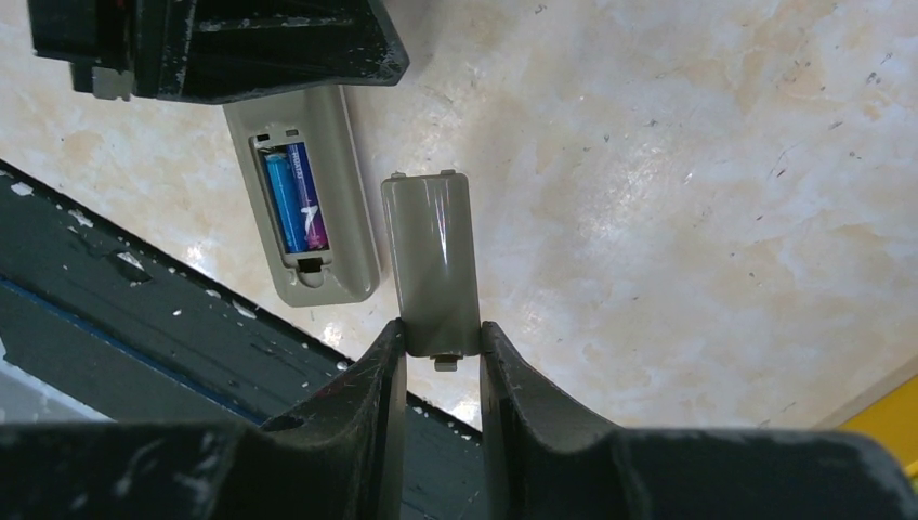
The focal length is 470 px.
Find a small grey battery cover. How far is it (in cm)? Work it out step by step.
Location: (425, 200)
Opposite edges: (394, 274), (474, 267)
Apparent size = sqrt((474 - 394)^2 + (274 - 267)^2) = 80 px
Physical size: about 2.3 cm
Distance = focal length * physical size / apparent size = 470 * 2.3 / 80 = 13.5 cm
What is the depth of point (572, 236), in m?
0.203
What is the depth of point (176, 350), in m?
0.257
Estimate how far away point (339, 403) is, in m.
0.082
